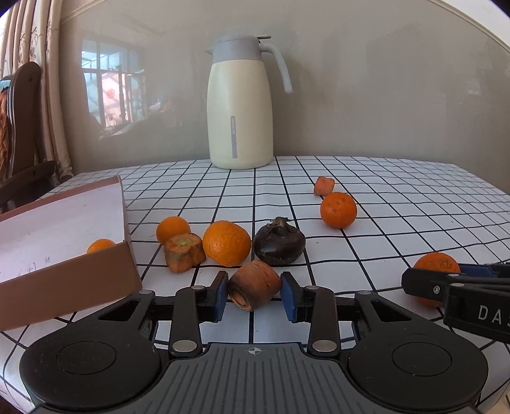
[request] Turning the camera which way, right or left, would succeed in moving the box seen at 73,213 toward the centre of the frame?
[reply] left
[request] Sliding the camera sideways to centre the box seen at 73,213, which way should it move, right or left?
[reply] left
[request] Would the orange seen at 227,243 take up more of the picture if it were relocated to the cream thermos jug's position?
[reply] no
